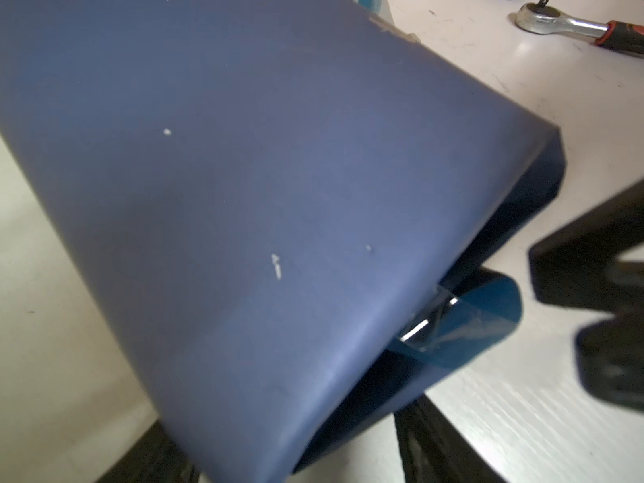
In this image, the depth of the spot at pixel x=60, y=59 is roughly eight centimetres.
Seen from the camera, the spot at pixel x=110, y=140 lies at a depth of seven centimetres.
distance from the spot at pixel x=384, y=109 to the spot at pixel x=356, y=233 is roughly four centimetres
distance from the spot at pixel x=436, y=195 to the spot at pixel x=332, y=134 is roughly three centimetres
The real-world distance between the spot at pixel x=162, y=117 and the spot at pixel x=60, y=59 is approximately four centimetres.
